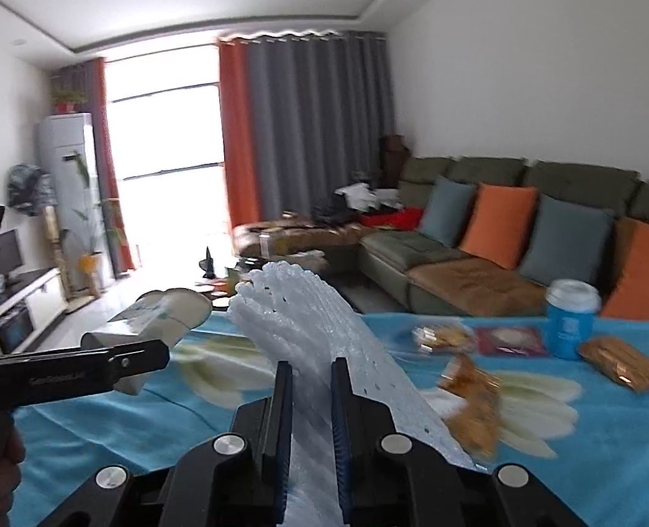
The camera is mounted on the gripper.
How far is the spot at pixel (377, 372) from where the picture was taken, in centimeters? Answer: About 13.6 centimeters.
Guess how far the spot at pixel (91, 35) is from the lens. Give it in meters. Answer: About 2.505 meters.
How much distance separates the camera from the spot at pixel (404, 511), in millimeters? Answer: About 61 millimeters.
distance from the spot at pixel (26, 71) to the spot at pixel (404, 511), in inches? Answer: About 160.7 inches.
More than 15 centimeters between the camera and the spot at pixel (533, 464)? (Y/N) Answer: Y.
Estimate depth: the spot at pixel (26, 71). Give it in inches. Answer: About 94.4 inches.
